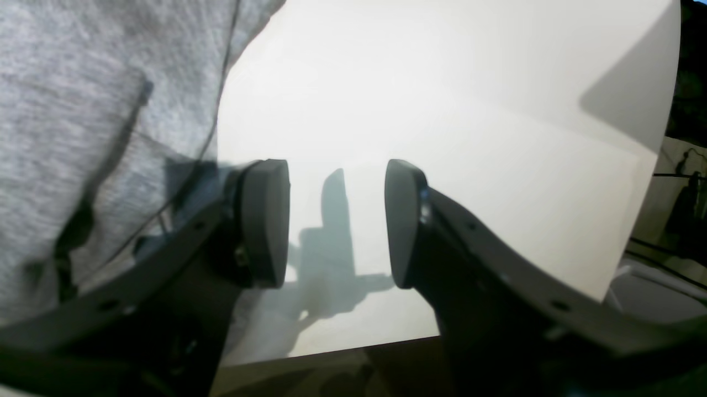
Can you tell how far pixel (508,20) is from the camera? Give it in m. 0.186m
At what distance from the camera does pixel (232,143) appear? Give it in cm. 14.4cm
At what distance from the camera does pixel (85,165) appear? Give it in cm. 9.2cm
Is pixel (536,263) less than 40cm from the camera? yes
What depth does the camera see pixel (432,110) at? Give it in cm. 18.3cm
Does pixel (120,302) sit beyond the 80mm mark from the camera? no
